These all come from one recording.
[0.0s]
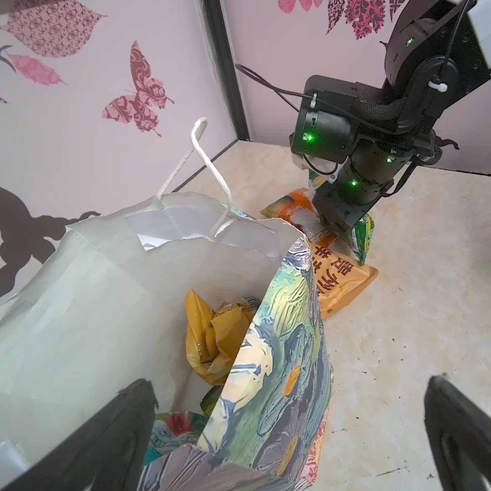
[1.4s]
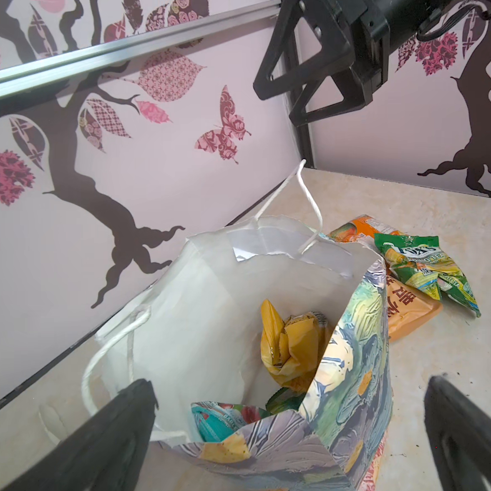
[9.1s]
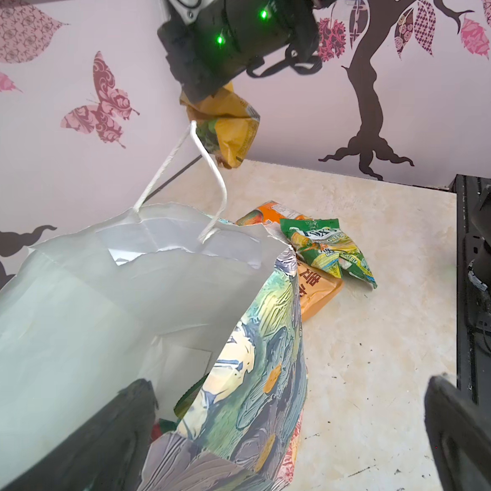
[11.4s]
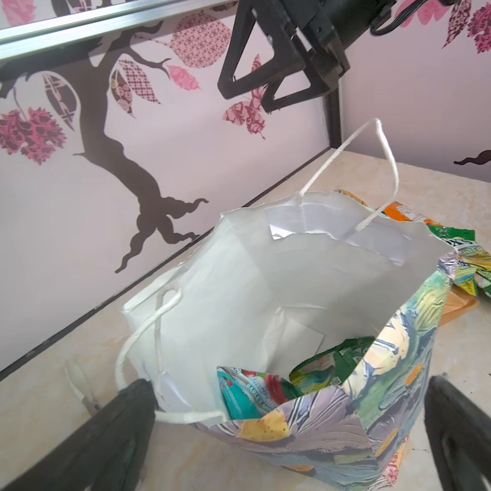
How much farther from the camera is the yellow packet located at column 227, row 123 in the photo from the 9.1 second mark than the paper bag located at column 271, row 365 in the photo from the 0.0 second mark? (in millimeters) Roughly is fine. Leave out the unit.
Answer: 220
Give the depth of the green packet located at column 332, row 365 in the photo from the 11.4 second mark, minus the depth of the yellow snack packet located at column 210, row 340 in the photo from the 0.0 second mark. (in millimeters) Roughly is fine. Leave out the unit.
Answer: 84
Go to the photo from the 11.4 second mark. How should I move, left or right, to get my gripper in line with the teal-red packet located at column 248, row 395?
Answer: left
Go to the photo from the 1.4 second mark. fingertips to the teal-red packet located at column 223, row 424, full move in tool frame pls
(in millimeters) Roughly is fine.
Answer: 61 left, then 198 down, then 111 forward
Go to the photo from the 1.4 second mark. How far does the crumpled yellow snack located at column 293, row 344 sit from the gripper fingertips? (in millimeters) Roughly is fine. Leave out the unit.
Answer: 212
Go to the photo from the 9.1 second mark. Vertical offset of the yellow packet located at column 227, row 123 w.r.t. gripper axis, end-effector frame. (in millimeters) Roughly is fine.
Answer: 47 up
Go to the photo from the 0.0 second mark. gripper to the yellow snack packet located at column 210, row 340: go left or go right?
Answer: left
